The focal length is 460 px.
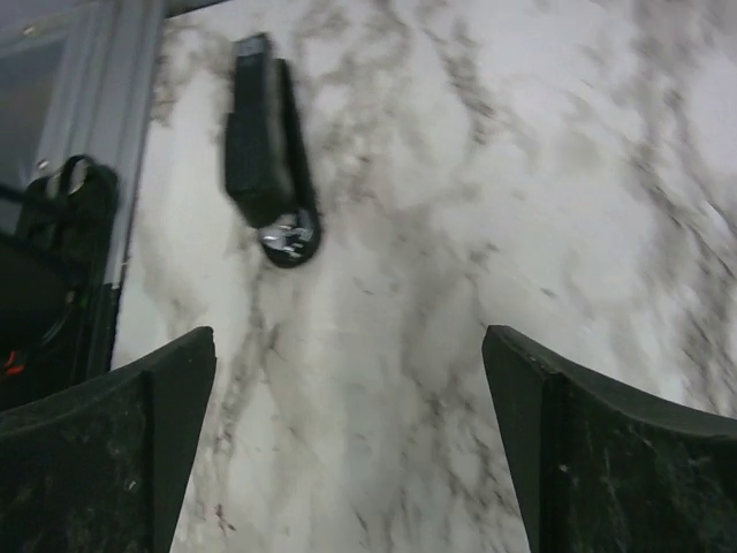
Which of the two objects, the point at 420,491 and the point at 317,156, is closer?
the point at 420,491

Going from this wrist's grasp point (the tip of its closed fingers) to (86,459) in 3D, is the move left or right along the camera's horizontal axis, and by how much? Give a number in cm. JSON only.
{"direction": "left", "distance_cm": 4.3}

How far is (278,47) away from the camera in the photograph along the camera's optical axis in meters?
0.32

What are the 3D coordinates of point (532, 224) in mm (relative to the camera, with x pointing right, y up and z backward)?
(82, 28, -230)

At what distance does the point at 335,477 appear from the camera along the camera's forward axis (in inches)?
8.19

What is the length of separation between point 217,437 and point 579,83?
27.4cm

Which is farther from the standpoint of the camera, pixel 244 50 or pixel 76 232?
pixel 76 232

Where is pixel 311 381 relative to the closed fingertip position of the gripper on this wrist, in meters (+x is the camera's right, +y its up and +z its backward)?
(-0.023, -0.033, -0.078)

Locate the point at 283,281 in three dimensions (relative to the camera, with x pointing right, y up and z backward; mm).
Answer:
(-48, -2, -252)

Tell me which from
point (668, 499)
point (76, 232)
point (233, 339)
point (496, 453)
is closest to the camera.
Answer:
point (668, 499)

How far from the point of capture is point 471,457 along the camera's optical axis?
0.20 metres

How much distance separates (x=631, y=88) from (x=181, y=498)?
281 mm

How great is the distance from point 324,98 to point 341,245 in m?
0.11

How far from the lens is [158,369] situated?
0.11 metres

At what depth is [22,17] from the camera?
1.327 feet

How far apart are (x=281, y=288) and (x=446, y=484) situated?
129 millimetres

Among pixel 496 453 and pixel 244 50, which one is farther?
pixel 244 50

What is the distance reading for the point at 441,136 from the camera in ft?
0.86

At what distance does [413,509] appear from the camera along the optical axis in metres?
0.20

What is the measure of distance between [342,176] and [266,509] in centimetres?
18.0

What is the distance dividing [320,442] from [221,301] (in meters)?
0.10

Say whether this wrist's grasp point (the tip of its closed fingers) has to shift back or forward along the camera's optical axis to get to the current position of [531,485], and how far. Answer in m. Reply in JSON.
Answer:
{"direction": "back", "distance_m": 0.040}

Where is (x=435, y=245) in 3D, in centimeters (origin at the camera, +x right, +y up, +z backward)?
(3.4, 1.7, -23.8)

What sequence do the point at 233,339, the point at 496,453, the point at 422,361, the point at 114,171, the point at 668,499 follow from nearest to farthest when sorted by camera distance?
the point at 668,499 < the point at 496,453 < the point at 422,361 < the point at 233,339 < the point at 114,171

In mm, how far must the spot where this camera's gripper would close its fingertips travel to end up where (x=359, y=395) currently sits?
80

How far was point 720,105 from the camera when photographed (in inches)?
9.02

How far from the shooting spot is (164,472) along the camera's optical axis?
0.357 ft
